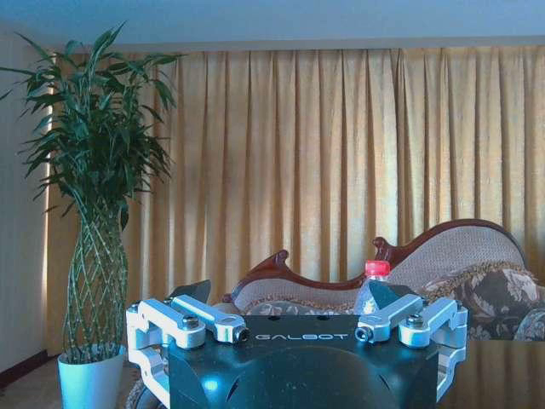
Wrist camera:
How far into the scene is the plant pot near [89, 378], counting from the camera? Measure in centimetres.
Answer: 170 cm
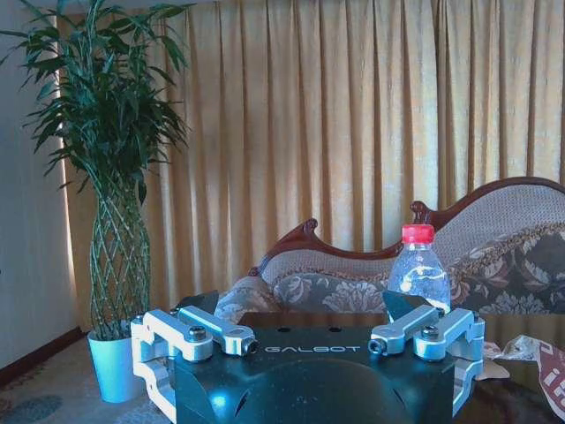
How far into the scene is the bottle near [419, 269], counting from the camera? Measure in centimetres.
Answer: 36 cm
